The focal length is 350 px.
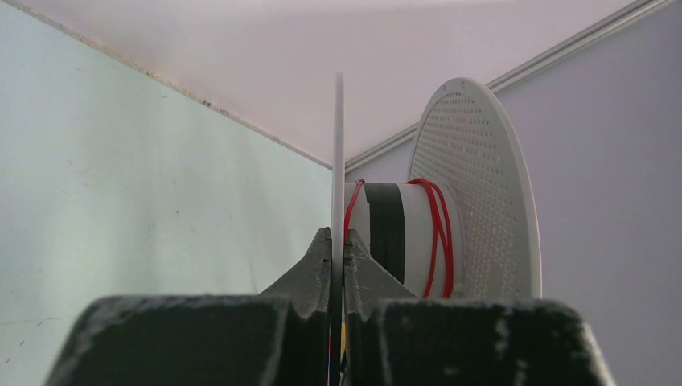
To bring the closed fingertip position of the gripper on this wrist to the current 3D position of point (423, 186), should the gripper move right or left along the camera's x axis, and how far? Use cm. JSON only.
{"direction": "right", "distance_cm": 4.5}

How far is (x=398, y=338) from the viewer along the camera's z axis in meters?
0.032

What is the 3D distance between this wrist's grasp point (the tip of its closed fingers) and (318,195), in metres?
0.773

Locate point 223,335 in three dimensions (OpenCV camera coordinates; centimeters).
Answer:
(-1.1, 1.3, 3.2)

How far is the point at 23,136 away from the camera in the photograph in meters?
0.382

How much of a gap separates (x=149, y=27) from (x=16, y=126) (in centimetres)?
24.7

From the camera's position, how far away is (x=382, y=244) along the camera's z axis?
0.169 m

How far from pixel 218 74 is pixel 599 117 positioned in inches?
33.78

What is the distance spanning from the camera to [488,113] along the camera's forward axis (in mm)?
140

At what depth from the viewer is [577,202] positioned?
796 mm

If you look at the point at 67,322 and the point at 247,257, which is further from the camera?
the point at 247,257

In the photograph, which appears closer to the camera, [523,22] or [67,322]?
[67,322]

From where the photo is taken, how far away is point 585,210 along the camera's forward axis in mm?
784

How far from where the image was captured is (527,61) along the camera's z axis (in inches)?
35.15

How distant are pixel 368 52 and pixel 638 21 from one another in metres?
0.663

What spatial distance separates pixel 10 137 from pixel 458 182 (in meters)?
0.467

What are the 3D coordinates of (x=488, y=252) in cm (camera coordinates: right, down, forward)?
(5.8, 2.4, 13.9)

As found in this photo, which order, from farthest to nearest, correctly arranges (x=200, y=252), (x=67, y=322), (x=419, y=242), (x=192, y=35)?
1. (x=192, y=35)
2. (x=200, y=252)
3. (x=67, y=322)
4. (x=419, y=242)

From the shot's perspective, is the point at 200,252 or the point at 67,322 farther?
the point at 200,252

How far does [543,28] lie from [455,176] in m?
0.836

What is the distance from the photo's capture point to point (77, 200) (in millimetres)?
400

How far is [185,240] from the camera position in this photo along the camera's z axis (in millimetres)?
504

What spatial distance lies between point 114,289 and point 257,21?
1.490ft

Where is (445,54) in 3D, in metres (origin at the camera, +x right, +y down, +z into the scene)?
(0.230, -0.315, 0.780)

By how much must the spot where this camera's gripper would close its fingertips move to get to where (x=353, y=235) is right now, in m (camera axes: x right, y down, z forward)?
(0.006, -0.003, -0.014)

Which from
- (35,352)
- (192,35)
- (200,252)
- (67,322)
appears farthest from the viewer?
(192,35)

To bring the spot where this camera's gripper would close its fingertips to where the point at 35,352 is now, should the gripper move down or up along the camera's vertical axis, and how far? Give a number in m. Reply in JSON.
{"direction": "down", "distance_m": 0.126}
